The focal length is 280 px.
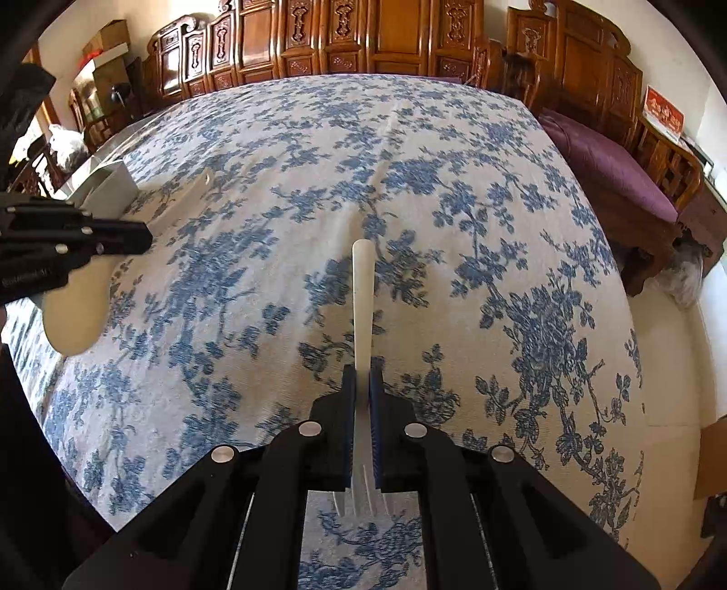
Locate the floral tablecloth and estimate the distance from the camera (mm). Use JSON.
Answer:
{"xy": [500, 204], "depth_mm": 204}

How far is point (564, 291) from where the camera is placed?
15.7 cm

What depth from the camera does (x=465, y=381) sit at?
0.430 ft

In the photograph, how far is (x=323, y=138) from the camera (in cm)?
27.5

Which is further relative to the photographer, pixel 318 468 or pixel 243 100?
pixel 243 100

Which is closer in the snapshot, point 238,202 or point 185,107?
point 238,202

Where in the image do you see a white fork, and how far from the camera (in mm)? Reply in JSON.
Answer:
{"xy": [364, 300], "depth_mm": 147}

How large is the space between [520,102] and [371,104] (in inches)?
14.63

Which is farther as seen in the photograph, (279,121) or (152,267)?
(279,121)

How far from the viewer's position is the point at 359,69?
903 millimetres

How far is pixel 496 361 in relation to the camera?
136 mm

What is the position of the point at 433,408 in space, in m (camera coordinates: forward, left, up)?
(0.125, -0.034, -0.049)

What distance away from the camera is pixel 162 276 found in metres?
0.177

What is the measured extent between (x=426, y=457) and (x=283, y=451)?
0.129ft

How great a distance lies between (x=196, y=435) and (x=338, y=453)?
0.097 m

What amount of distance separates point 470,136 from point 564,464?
0.343 meters

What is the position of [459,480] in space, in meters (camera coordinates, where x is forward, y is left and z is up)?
(0.056, -0.024, -0.043)

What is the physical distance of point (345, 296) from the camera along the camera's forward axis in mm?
160

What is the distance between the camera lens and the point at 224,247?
187 mm
